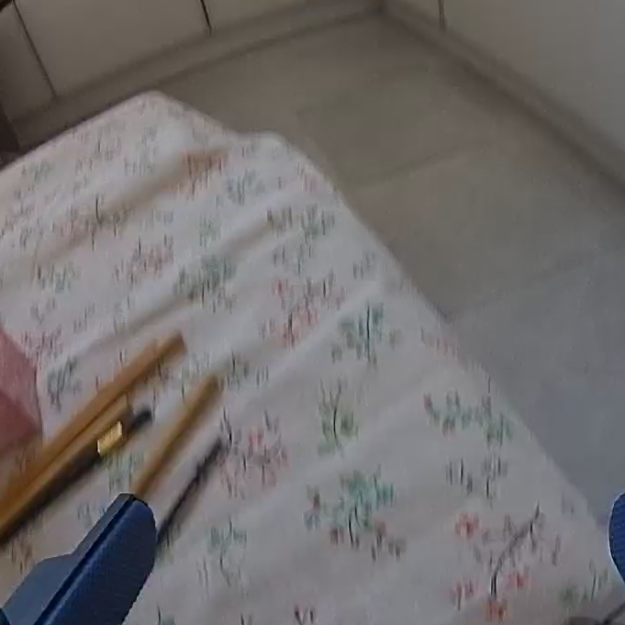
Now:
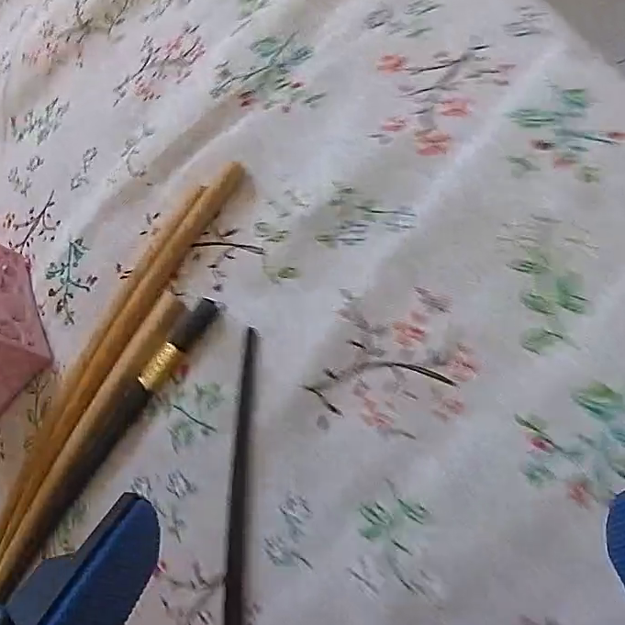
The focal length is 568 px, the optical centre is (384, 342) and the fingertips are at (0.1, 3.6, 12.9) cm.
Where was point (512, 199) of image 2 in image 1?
[326, 371]
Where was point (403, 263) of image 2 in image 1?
[258, 401]
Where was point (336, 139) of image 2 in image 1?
[237, 327]
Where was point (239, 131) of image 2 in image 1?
[183, 315]
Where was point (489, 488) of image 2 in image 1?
[283, 527]
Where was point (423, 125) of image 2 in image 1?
[287, 325]
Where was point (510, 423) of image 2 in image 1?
[302, 492]
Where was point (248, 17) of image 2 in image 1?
[203, 243]
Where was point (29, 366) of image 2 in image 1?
[26, 429]
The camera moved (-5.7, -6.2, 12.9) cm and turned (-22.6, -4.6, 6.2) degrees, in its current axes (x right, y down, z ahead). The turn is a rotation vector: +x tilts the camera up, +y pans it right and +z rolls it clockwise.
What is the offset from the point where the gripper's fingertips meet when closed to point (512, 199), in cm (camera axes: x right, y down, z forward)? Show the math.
Match in image 1: (326, 371)
Lens distortion: small
Without the rotation = (326, 371) rotated by (22.6, 4.6, -6.2) degrees = (361, 144)
Parallax in x = 361 - 512 = -151 px
Pixels from centre = 361 - 384 = -23 px
Depth = (focal length * move right - pixels from centre * move ahead) / parallax = (568 * (-5.7) - (-23) * 12.9) / (-151) = (-3237.6 - (-296.7)) / (-151) = -2940.9 / (-151) = 19.5 cm
Right of the camera ~ 4.6 cm
Down from the camera ~ -5.1 cm
Offset = (right, down, depth) - fingertips = (4.6, -5.1, 19.5) - (0.1, 3.6, 12.9) = (4.5, -8.7, 6.6) cm
Would closing now pinch that exact spot? no
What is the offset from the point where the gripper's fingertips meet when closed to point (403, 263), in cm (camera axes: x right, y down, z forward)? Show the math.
Match in image 1: (258, 401)
Lens distortion: small
Without the rotation = (258, 401) rotated by (22.6, 4.6, -6.2) degrees = (297, 184)
Parallax in x = 297 - 403 = -106 px
Pixels from centre = 297 - 384 = -87 px
Depth = (focal length * move right - pixels from centre * move ahead) / parallax = (568 * (-5.7) - (-87) * 12.9) / (-106) = (-3237.6 - (-1122.3)) / (-106) = -2115.3 / (-106) = 20.0 cm
Right of the camera = (x - centre x) * depth / focal length = (403 - 384) * 20.0 / 568 = 0.7 cm
Down from the camera = (y - centre y) * depth / focal length = (263 - 342) * 20.0 / 568 = -2.8 cm
Offset = (right, down, depth) - fingertips = (0.7, -2.8, 20.0) - (0.1, 3.6, 12.9) = (0.6, -6.4, 7.1) cm
Would closing now pinch that exact spot? no
